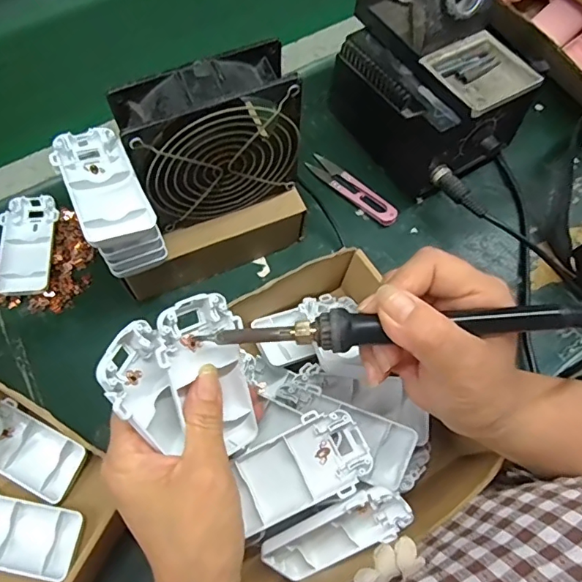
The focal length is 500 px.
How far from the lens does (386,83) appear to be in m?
0.434

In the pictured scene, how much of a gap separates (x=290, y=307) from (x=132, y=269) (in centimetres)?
12.9

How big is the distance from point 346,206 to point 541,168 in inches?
7.79

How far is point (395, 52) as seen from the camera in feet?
1.443

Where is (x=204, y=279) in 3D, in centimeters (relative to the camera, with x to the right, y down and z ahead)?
(-7.8, -1.1, 44.1)

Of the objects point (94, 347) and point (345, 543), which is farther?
point (94, 347)

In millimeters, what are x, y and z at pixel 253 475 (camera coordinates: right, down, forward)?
(-24, 116, 309)

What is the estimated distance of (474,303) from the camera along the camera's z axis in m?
0.260

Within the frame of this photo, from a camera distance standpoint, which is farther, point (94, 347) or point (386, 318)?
point (94, 347)

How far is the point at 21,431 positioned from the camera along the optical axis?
369 millimetres

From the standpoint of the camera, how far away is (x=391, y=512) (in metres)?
0.318

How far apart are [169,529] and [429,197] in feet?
1.225

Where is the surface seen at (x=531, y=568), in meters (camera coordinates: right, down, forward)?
(0.114, 0.132, 0.244)

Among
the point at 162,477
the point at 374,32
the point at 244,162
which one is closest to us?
the point at 162,477

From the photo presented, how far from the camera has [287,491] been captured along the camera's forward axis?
304 millimetres

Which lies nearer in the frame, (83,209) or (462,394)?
(462,394)

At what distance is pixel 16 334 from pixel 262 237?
228 mm

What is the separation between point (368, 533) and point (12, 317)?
0.332 m

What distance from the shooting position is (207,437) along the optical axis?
0.256 meters

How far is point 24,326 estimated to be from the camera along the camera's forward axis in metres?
0.410

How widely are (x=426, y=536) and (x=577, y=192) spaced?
0.365 m

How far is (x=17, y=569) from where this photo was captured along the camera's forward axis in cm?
32.9

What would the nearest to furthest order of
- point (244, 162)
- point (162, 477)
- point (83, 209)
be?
1. point (162, 477)
2. point (83, 209)
3. point (244, 162)
